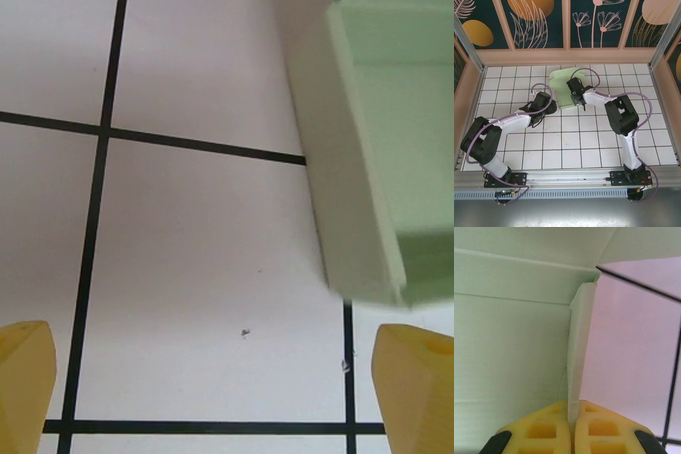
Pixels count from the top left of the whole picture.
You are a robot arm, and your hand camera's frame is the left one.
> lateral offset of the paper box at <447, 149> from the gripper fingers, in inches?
I'd say 4.3 in right.
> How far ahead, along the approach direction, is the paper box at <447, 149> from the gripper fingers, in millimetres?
130 mm from the fingertips.
